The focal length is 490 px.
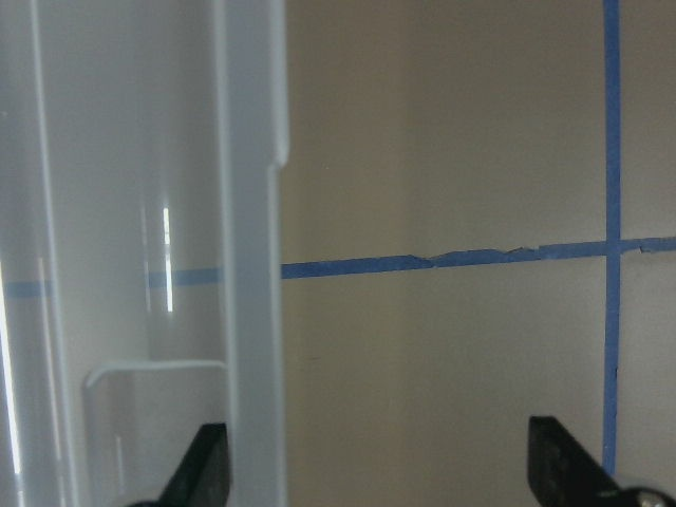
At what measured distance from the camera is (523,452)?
1.137ft

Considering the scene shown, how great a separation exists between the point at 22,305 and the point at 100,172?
0.10 m

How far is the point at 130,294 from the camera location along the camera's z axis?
1.033 ft

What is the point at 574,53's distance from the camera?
1.017 feet

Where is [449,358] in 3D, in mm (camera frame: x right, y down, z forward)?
(74, 71, 334)

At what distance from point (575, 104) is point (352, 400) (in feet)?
0.80

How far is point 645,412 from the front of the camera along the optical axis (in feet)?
1.14

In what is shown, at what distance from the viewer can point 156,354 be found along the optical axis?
0.32 metres

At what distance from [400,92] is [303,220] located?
0.10 meters

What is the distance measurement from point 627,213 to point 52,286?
0.38 metres

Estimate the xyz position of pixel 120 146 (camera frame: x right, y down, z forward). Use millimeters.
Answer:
(-135, -66, 302)

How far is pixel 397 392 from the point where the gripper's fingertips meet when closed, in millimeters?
181

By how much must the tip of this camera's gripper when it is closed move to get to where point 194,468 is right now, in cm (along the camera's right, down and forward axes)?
(-4.7, -0.6, -4.2)

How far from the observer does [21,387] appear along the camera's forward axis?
0.32 meters

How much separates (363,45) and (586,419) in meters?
0.29

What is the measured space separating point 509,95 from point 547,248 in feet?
0.34

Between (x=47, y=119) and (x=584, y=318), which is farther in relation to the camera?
(x=584, y=318)

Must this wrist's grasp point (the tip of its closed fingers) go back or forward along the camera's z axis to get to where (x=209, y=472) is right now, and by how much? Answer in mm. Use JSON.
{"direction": "back", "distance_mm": 37}

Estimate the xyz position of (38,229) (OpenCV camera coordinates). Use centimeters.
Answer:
(-18.8, -1.5, 30.6)

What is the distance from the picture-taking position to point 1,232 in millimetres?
304

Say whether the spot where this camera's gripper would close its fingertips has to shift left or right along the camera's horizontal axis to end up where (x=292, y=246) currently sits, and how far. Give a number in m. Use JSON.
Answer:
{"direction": "left", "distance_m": 0.043}

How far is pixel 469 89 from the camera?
12.19 inches

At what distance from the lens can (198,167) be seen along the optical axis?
30.6 cm

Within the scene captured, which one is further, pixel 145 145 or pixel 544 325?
pixel 544 325

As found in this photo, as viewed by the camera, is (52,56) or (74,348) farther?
(74,348)
